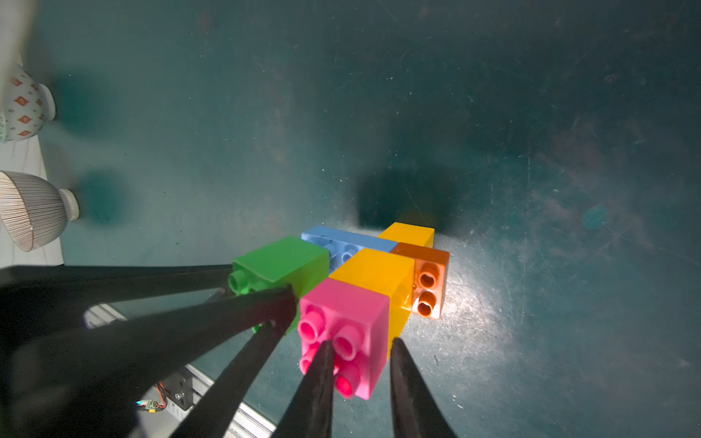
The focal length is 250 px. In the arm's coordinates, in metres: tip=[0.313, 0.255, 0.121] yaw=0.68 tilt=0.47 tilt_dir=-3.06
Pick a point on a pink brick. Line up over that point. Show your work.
Pink brick: at (345, 303)
Where the gripper would land: (355, 356)
Gap right in the picture ≈ -0.004 m
Gap up in the picture ≈ 0.020 m
Picture right, in the arm's axes = (cos(yaw), sin(yaw)) = (cos(0.68), sin(0.68)) = (0.778, 0.629)
Picture up, in the arm's axes = (-sin(yaw), cos(yaw)) = (-0.629, 0.778)
Move = gap right * picture right + gap up * picture up = -0.004 * (0.778, 0.629) + 0.020 * (-0.629, 0.778) = (-0.016, 0.013) m
Goal = tip + move = (0.313, 0.255) + (-0.016, 0.013) = (0.297, 0.268) m
Distance to move = sqrt((-0.016)^2 + 0.013^2) = 0.021 m
Already lined up (within 0.02 m)? 0.021 >= 0.02, so no
